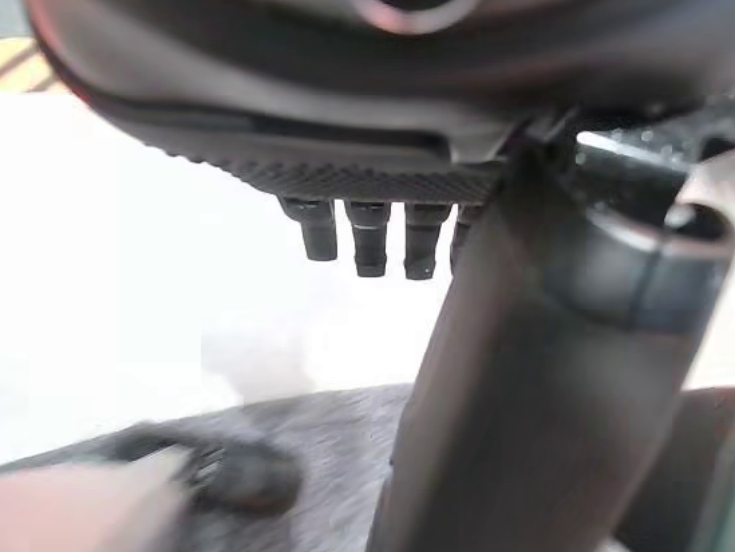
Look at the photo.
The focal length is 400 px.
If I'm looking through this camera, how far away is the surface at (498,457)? 5.9 centimeters, roughly.
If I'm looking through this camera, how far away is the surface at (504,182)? 6.2 centimeters, roughly.
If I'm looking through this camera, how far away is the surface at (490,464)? 5.9 centimeters, roughly.
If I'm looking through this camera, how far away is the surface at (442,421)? 6.4 centimeters, roughly.
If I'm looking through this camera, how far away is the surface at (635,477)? 5.7 centimeters, roughly.
